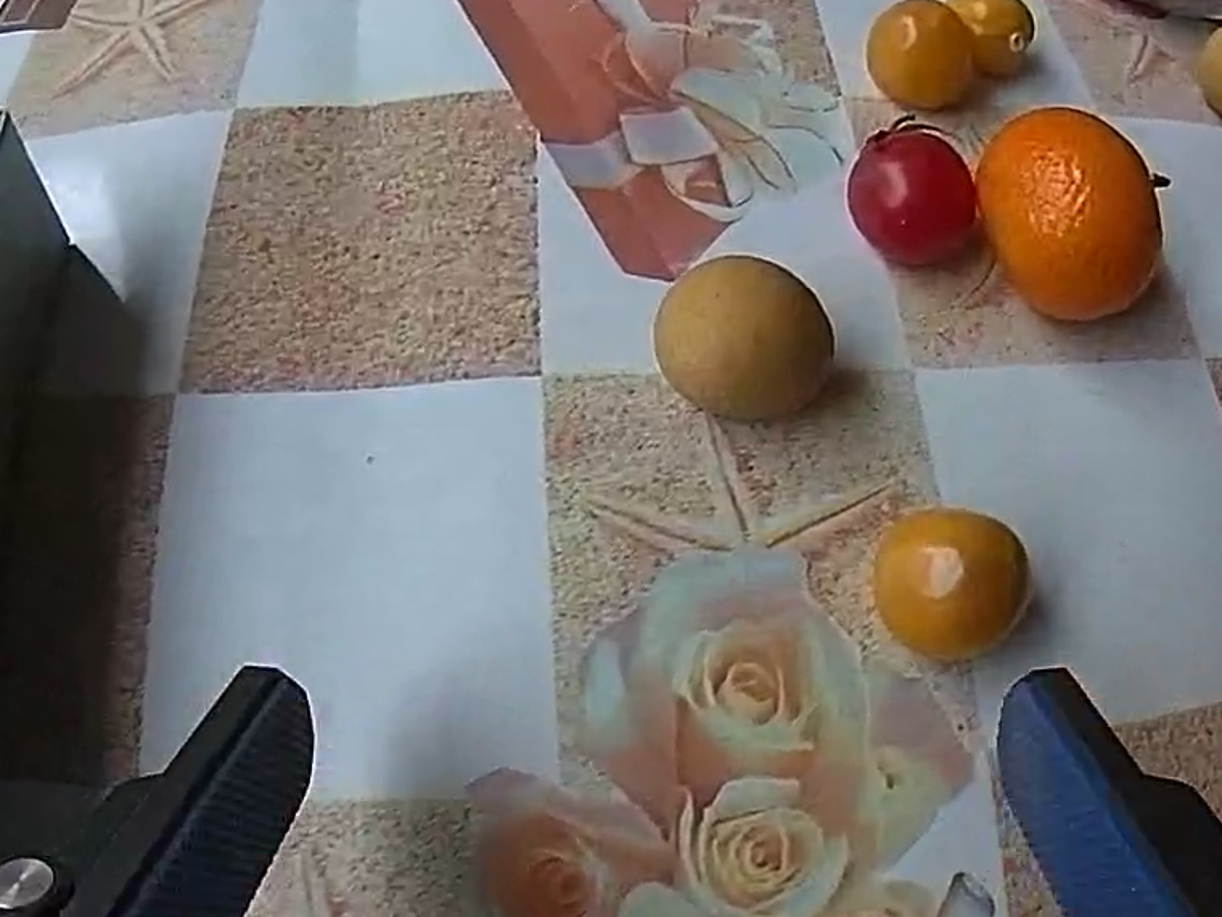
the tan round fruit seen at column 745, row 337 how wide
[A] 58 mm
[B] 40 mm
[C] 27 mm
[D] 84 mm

C

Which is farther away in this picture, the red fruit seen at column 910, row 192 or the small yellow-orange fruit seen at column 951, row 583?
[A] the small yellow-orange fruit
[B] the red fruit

B

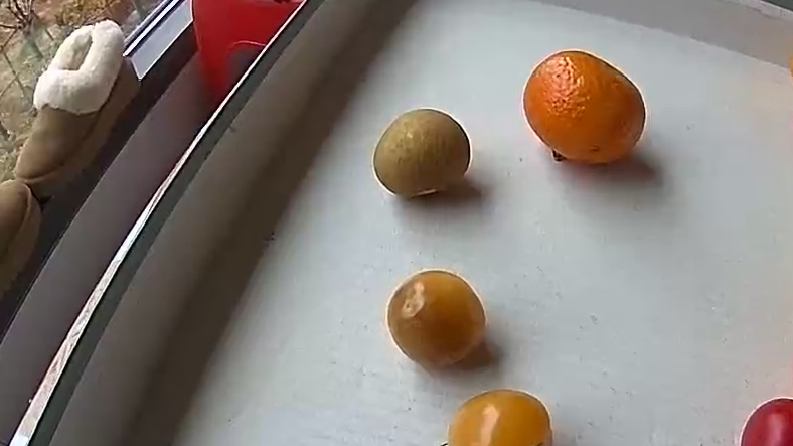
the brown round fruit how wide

27 mm

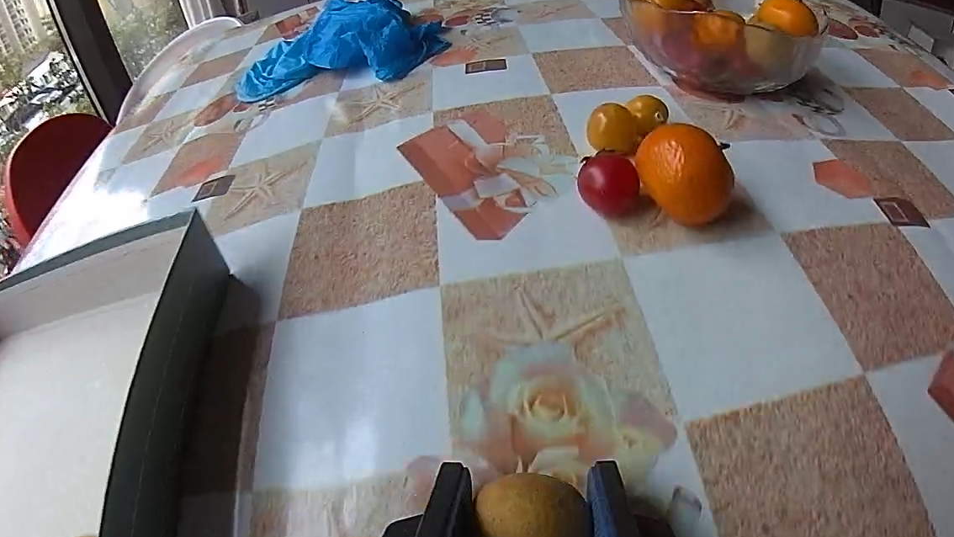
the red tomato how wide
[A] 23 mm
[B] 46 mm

A

